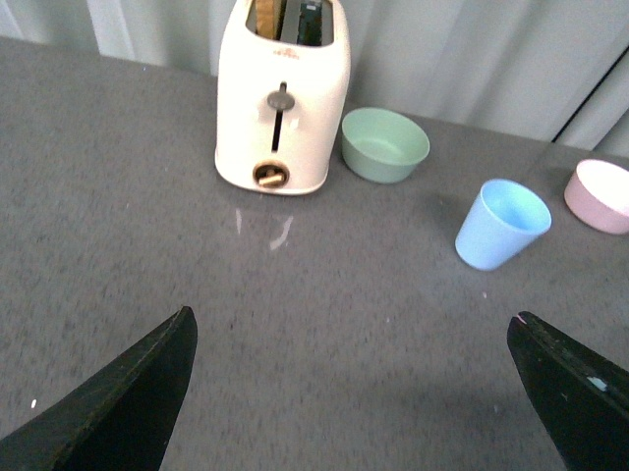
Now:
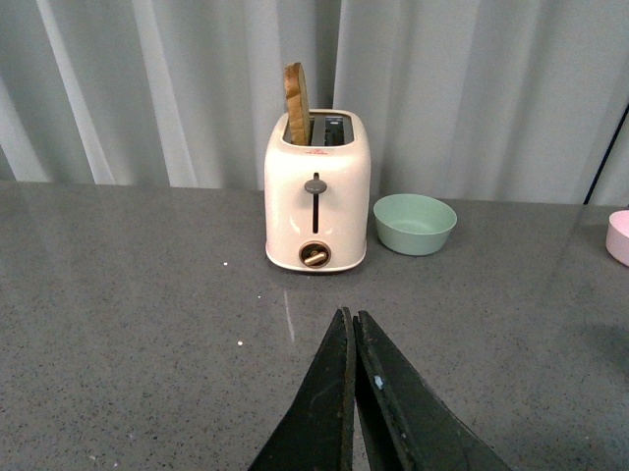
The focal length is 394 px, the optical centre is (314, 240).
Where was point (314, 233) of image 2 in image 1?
[273, 151]
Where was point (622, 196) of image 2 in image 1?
[593, 138]
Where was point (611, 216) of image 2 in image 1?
[580, 164]
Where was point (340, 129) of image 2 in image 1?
[318, 17]
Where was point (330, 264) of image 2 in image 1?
[287, 187]
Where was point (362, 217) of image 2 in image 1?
[329, 139]
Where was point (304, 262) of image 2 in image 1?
[258, 182]
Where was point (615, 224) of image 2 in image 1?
[581, 173]
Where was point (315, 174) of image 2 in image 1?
[283, 84]
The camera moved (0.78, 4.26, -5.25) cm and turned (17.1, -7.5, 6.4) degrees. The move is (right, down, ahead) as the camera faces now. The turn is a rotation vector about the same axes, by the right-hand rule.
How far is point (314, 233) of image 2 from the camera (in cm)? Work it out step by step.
Same point in image 1: (273, 151)
Lens distortion: small
Corrected for the turn = (273, 151) rotated by (-17.1, 7.5, -6.4) degrees = (322, 272)
Parallax in y = 272 − 233 = 39 px
Pixels from centre = 272 − 240 = 32 px
Depth = (focal length × move down − pixels from centre × move ahead) / parallax = (394 × 4.26 − 32 × (-5.25)) / 39 = (1678.44 − (-168)) / 39 = 1846.44 / 39 = 47.3 cm
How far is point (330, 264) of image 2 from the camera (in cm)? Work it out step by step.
Same point in image 1: (287, 187)
Lens distortion: small
Corrected for the turn = (287, 187) rotated by (-17.1, 7.5, -6.4) degrees = (340, 306)
Parallax in y = 306 − 264 = 42 px
Pixels from centre = 306 − 240 = 66 px
Depth = (focal length × move down − pixels from centre × move ahead) / parallax = (394 × 4.26 − 66 × (-5.25)) / 42 = (1678.44 − (-346.5)) / 42 = 2024.94 / 42 = 48.2 cm
